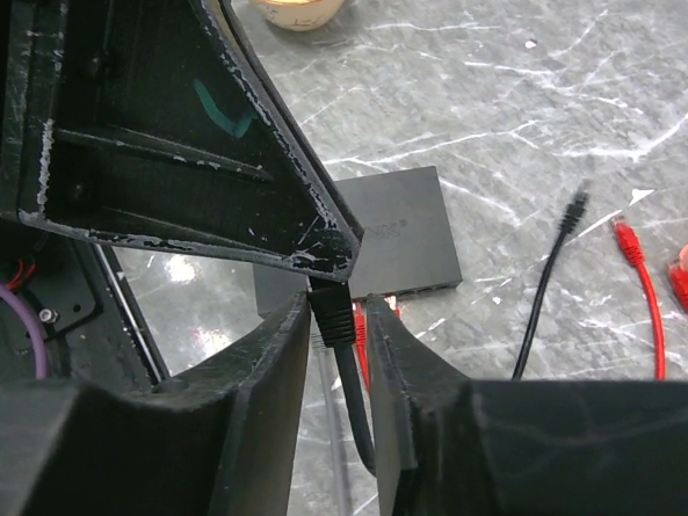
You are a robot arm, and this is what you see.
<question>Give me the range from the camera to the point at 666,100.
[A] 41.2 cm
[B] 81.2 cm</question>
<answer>[A]</answer>
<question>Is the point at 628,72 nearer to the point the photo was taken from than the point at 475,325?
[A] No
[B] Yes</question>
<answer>[A]</answer>
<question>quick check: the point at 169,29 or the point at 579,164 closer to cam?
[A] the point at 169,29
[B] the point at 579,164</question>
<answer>[A]</answer>
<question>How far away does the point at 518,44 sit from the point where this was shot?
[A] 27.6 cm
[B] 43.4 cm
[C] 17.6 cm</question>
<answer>[B]</answer>
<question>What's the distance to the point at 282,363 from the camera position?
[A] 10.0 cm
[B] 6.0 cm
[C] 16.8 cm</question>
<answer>[A]</answer>
